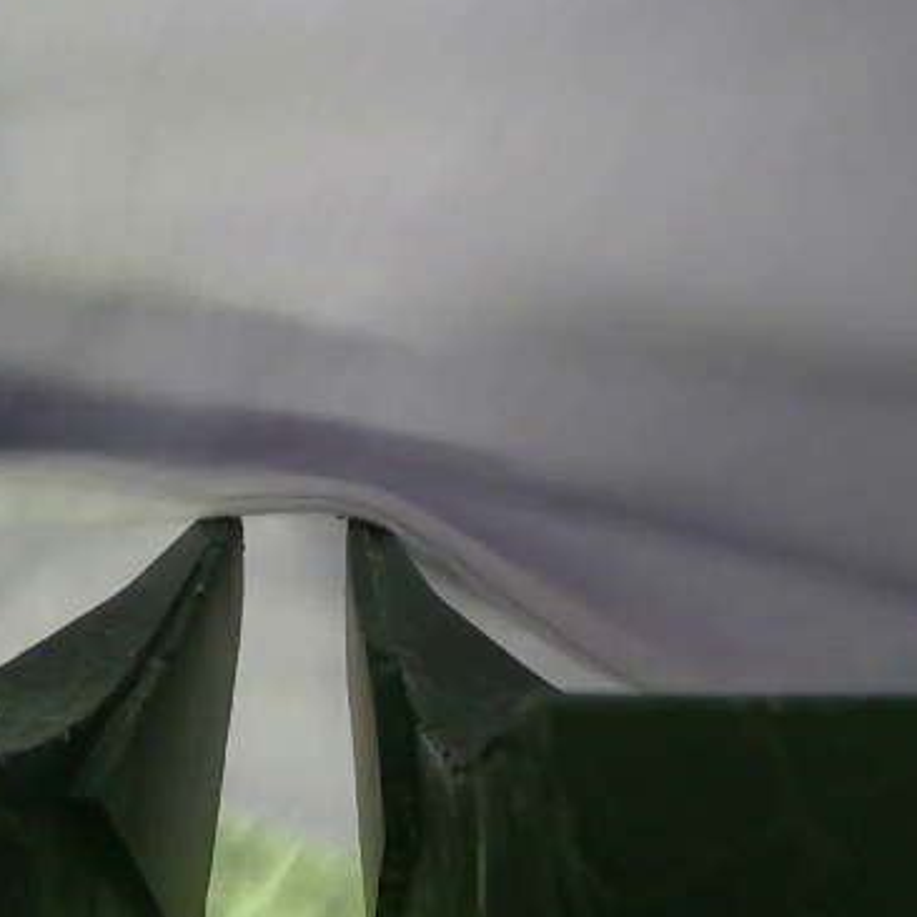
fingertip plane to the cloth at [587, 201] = 26 millimeters.
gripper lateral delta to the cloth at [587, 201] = Right by 41 millimeters.
